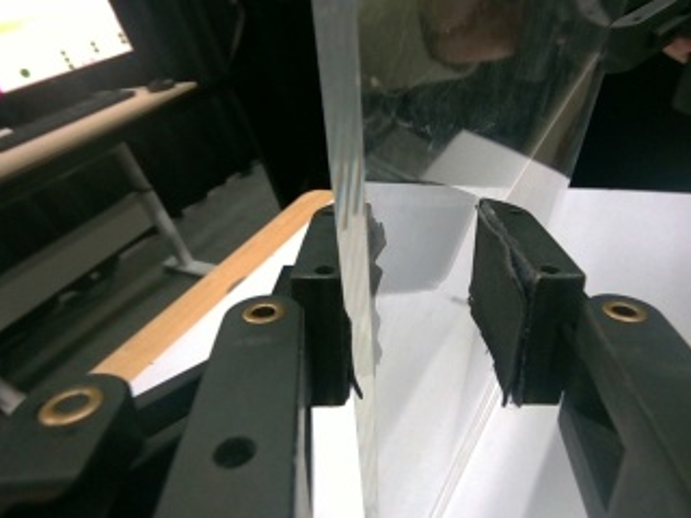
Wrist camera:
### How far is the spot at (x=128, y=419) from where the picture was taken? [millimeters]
67 mm

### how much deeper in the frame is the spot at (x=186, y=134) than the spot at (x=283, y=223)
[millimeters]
1809 mm

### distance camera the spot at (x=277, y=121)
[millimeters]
1579 mm

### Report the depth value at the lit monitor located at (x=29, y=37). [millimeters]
1690 mm

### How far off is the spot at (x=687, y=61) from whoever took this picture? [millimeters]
265 mm

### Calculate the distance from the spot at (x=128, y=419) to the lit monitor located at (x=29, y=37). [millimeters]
2077 mm

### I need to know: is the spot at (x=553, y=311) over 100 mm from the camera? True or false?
false

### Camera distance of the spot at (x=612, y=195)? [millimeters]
514 mm

